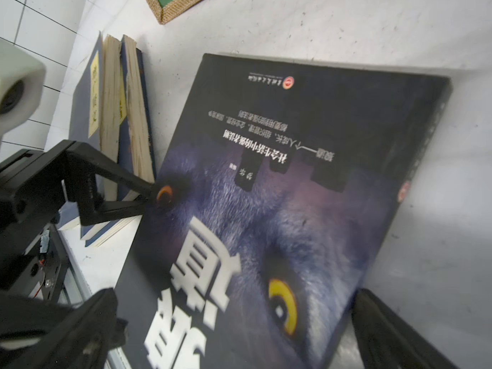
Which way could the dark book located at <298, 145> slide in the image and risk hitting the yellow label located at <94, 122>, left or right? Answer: left
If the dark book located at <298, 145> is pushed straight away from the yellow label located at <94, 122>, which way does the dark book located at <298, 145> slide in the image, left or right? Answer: right
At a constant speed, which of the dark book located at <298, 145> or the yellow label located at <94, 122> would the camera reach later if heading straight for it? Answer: the yellow label
